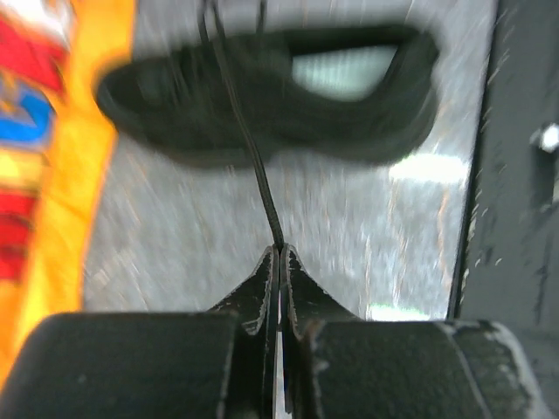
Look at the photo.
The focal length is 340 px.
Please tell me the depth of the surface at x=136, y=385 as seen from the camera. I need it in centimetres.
3.0 centimetres

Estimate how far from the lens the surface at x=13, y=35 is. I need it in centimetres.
26.8 centimetres

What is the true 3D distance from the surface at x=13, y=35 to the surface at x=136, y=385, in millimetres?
348 millimetres

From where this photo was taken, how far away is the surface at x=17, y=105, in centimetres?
28.0 centimetres

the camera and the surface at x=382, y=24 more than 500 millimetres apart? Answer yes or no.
no

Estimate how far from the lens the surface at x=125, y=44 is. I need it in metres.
0.342 metres

